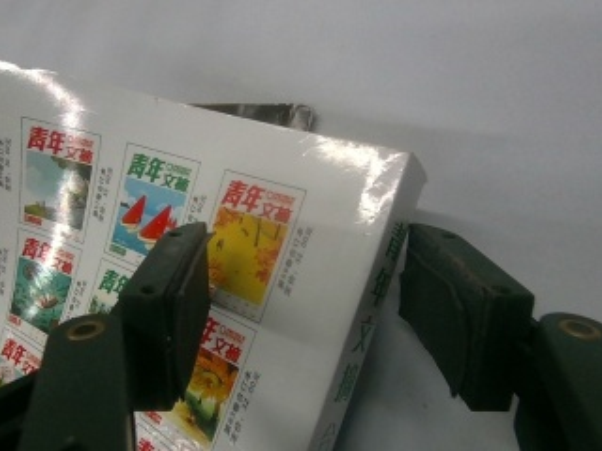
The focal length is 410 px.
If you measured straight from the point at (x=121, y=277) to the point at (x=200, y=147) with a ruler, what would you get? Round it. Spell it out.

four centimetres

Is the distance from the camera to the point at (x=121, y=277) smaller than the distance from the camera to the point at (x=123, y=68)? Write 1 for yes and 0 for no.

1

The point at (x=115, y=21) or the point at (x=260, y=389): which one is nearer the camera?

the point at (x=260, y=389)

Where along the depth axis is the point at (x=435, y=341), counting from the camera? Round it. Spell it out.

eight centimetres

What's the depth of the point at (x=200, y=147) in this frame? Round it. Spell it out.

ten centimetres

In the actual world, the point at (x=115, y=21) is how far from the point at (x=435, y=341)? Round it. Spell it out.

twenty-seven centimetres

how far the point at (x=123, y=68) from the point at (x=260, y=389)
Round it. Spell it out.

twenty-one centimetres

What's the z-distance of the point at (x=281, y=386) from the camera? Round it. Spell it out.

ten centimetres

